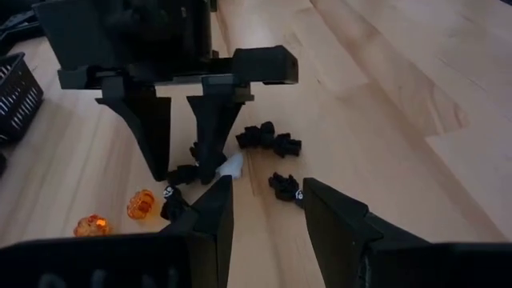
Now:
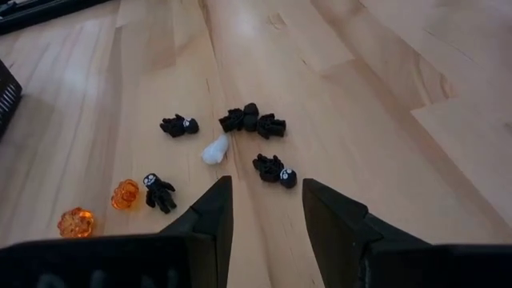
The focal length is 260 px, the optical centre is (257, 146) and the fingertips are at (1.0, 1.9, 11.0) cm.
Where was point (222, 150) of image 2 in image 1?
[238, 166]
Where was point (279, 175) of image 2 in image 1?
[294, 195]
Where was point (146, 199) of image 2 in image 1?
[162, 211]
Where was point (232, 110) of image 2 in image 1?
[249, 128]
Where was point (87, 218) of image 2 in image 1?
[103, 226]
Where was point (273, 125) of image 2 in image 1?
[289, 144]
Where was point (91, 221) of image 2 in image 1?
[107, 229]
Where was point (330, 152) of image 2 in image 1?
[344, 174]
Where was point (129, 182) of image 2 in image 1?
[145, 193]
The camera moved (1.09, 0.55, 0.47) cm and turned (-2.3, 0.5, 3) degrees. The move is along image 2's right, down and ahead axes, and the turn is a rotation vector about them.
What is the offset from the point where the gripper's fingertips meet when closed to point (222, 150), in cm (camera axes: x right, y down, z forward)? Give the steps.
Match in image 1: (238, 166)
Lens distortion: small
Without the rotation = (238, 166) rotated by (2.3, -0.5, -3) degrees = (237, 157)
Disparity in x = 237 - 222 = 15 px
Pixels from centre = 237 - 257 = -20 px
Depth = (focal length * move right - pixels from centre * move ahead) / disparity = (260 * 1.09 - (-20) * 0.47) / 15 = (283.4 - (-9.4)) / 15 = 292.8 / 15 = 19.5 cm
Right of the camera = (x - centre x) * depth / focal length = (222 - 257) * 19.5 / 260 = -2.6 cm
Down from the camera = (y - centre y) * depth / focal length = (150 - 146) * 19.5 / 260 = 0.3 cm
Offset = (right, down, depth) - fingertips = (-2.6, 0.3, 19.5) - (1.0, 1.9, 11.0) = (-3.6, -1.6, 8.5) cm
Is that point where the fingertips would close? no
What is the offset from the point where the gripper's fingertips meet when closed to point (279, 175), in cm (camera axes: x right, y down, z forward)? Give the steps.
Match in image 1: (294, 195)
Lens distortion: small
Without the rotation = (294, 195) rotated by (2.3, -0.5, -3) degrees = (294, 182)
Disparity in x = 294 - 279 = 15 px
Pixels from centre = 294 - 257 = 37 px
Depth = (focal length * move right - pixels from centre * move ahead) / disparity = (260 * 1.09 - 37 * 0.47) / 15 = (283.4 - 17.39) / 15 = 266.01 / 15 = 17.7 cm
Right of the camera = (x - centre x) * depth / focal length = (279 - 257) * 17.7 / 260 = 1.5 cm
Down from the camera = (y - centre y) * depth / focal length = (175 - 146) * 17.7 / 260 = 2.0 cm
Offset = (right, down, depth) - fingertips = (1.5, 2.0, 17.7) - (1.0, 1.9, 11.0) = (0.5, 0.1, 6.7) cm
Is that point where the fingertips would close? no
